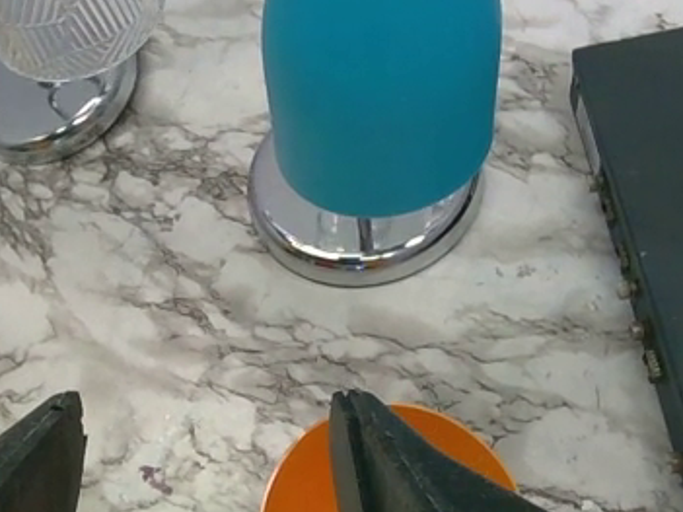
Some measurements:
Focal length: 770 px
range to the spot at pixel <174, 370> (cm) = 45.5
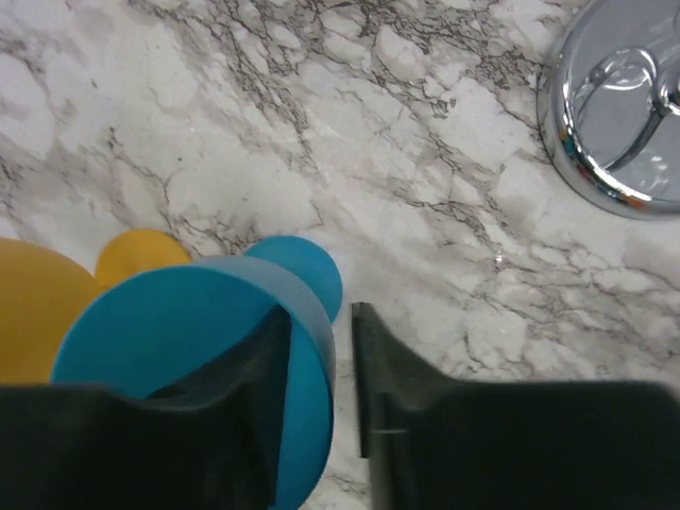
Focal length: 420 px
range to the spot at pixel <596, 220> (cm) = 26.1
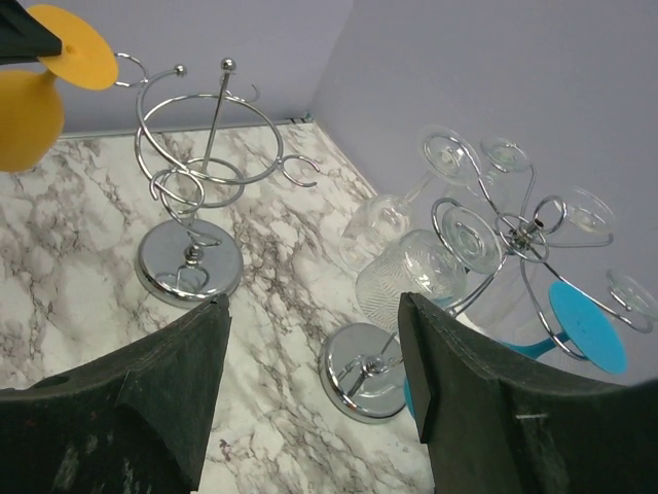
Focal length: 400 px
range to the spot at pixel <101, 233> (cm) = 55.5
